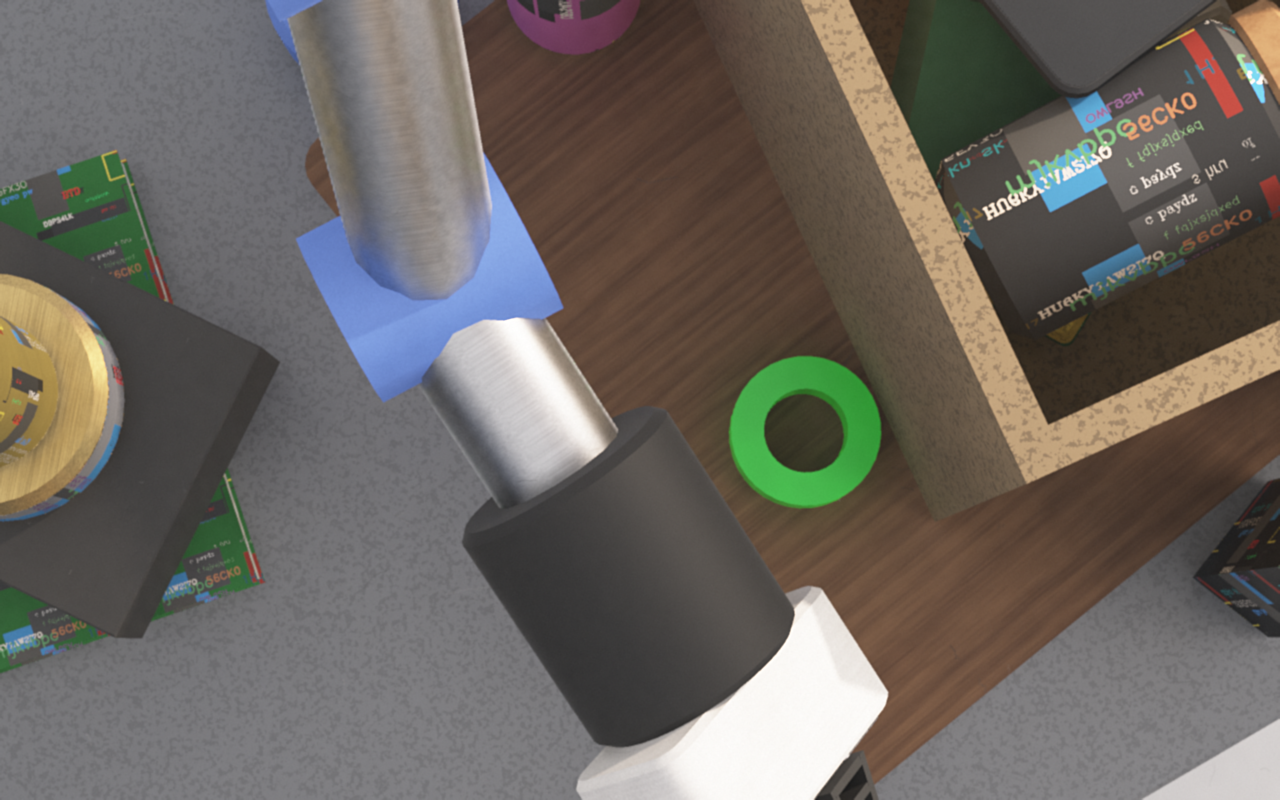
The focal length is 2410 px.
Query: Need depth of the spot at x=1066, y=111 from the camera. No need to be exact. Tell me briefly.
Result: About 776 millimeters from the camera.
Query: Say how far the spot at x=1066, y=111 is from the spot at x=1111, y=234. No need to be exact. Tell me briefly.
Result: roughly 44 millimeters
Query: The spot at x=1111, y=234 is how far from the camera? No need to be exact. Tell me briefly.
Result: I'd say 765 millimeters.
Query: what's the real distance the spot at x=879, y=332 to the spot at x=623, y=23
No need to be exact. Tell me briefly.
Result: 168 millimeters or so.
Query: What is the distance between the camera and the spot at x=623, y=23? No need to be exact. Tell me briefly.
Result: Its depth is about 928 millimeters.
Query: The spot at x=207, y=408 — depth? No need to be exact. Tell me briefly.
Result: Somewhere near 867 millimeters.
Query: Checking: how far is the spot at x=590, y=8 from my camera right now? No need to be exact. Tell me briefly.
Result: Roughly 878 millimeters.
